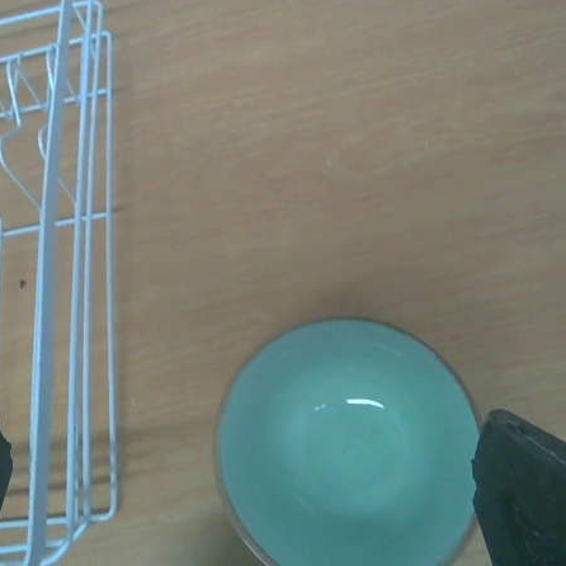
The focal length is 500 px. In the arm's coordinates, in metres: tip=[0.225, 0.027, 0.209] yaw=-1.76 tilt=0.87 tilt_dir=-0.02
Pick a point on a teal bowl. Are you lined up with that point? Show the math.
Teal bowl: at (347, 432)
Going straight down, the gripper lands at: (311, 457)
Error right in the picture: about 0.018 m
Error up in the picture: about 0.012 m
Picture right, in the arm's axes = (cos(yaw), sin(yaw)) = (cos(-1.76), sin(-1.76)) = (-0.188, -0.982)
Picture up, in the arm's axes = (-sin(yaw), cos(yaw)) = (0.982, -0.188)
Move = error right * picture right + error up * picture up = 0.018 * (-0.188, -0.982) + 0.012 * (0.982, -0.188) = (0.008, -0.020) m
Target = tip + move = (0.225, 0.027) + (0.008, -0.020) = (0.233, 0.007) m
Length of the move = sqrt(0.008^2 + (-0.020)^2) = 0.022 m
Lined up (within 0.02 m)? 0.022 >= 0.02, so no
